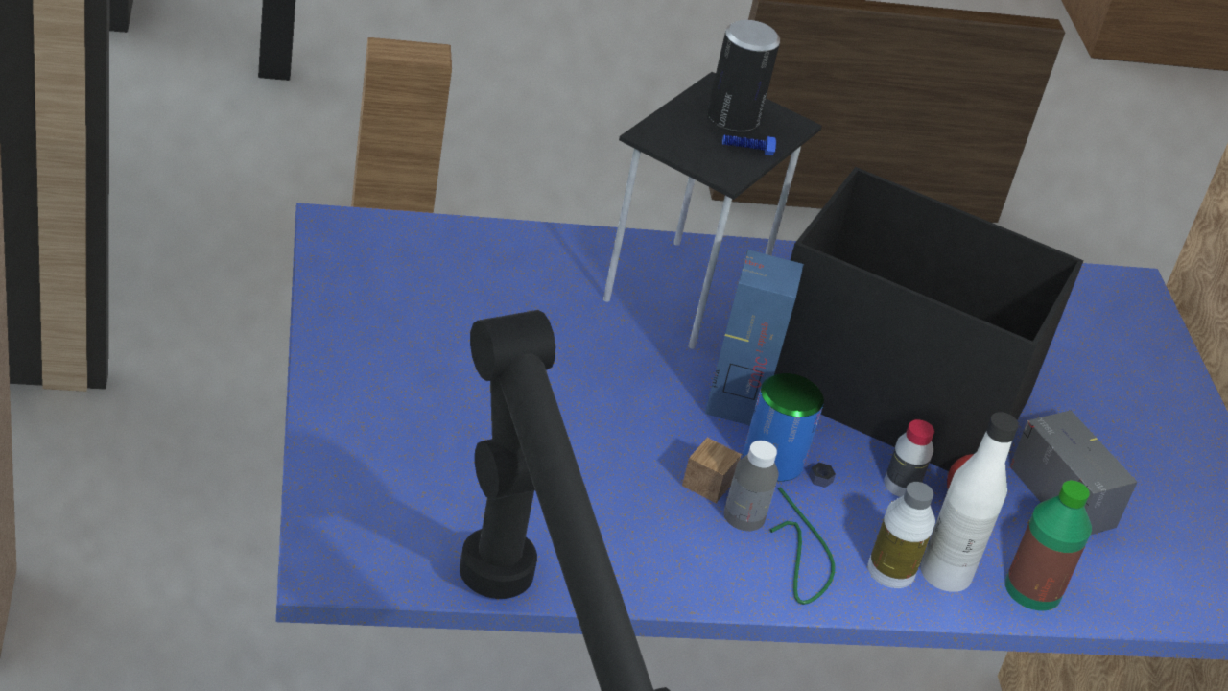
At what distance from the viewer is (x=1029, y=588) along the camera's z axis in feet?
7.218

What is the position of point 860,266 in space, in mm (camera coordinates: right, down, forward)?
(313, -101, 2516)

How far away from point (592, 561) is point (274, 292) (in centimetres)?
205.7

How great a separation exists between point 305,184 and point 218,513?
3.205ft

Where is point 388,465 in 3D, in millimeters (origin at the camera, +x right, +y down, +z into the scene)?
(-254, 135, 2223)

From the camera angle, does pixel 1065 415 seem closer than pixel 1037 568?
No

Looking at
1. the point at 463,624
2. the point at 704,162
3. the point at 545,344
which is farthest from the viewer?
the point at 704,162

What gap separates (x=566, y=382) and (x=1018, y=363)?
1.755 ft

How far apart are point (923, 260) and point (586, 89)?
86.31 inches

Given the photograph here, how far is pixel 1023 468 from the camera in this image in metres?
2.375

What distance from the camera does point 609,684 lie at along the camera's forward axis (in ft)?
6.071

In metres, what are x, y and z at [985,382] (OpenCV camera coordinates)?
(0.429, 0.043, 2.281)

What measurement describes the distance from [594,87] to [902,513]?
8.416 ft

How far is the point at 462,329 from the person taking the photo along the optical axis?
2428mm

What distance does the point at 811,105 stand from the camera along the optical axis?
13.638ft

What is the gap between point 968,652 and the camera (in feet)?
11.095

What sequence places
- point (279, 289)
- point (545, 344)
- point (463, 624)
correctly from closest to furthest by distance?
1. point (545, 344)
2. point (463, 624)
3. point (279, 289)

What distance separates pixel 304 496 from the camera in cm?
216.5

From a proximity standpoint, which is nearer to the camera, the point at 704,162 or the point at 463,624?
the point at 463,624

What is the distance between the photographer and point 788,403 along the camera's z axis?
2249 mm

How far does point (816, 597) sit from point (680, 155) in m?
0.548

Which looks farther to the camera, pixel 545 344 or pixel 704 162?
pixel 704 162

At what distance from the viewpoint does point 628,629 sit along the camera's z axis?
1.872 meters
